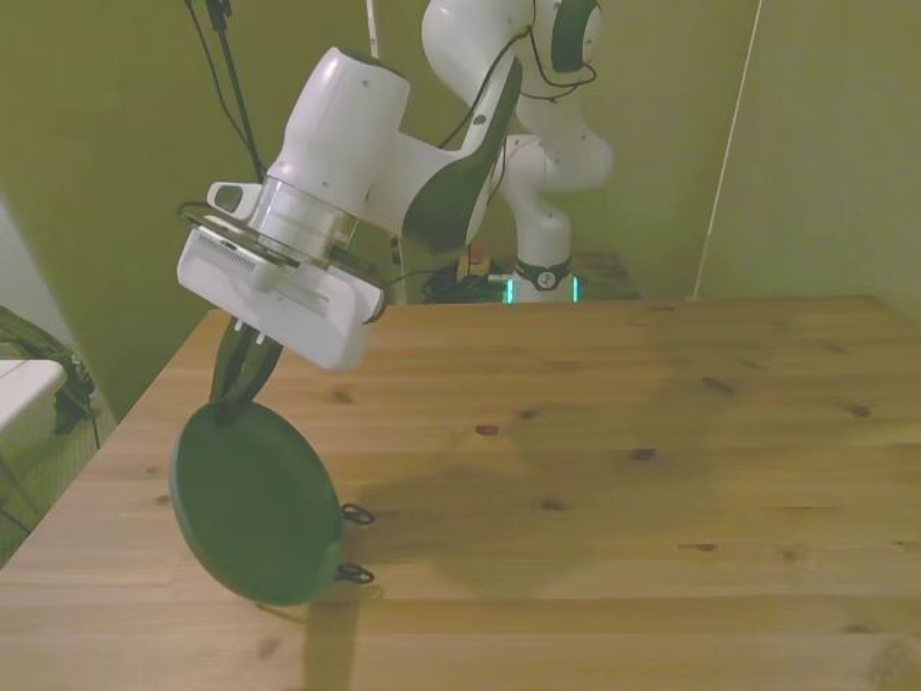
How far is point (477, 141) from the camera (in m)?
0.56
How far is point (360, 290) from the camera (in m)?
0.45
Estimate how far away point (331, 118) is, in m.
0.44
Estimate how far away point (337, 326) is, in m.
0.45
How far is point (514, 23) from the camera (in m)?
0.64
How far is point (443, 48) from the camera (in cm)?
61.3
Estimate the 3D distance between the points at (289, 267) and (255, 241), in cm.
5.3
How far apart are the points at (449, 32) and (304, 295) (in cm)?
34.5
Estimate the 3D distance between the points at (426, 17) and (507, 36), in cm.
9.3
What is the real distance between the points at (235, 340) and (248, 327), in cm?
1.8
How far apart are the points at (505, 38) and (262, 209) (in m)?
0.34
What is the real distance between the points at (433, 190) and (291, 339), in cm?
18.6
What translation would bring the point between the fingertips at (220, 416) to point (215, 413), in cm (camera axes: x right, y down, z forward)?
0.0, -0.4, -1.2
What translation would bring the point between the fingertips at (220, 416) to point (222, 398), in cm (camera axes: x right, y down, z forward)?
0.7, -1.8, -1.4
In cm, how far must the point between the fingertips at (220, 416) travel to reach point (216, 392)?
2.6
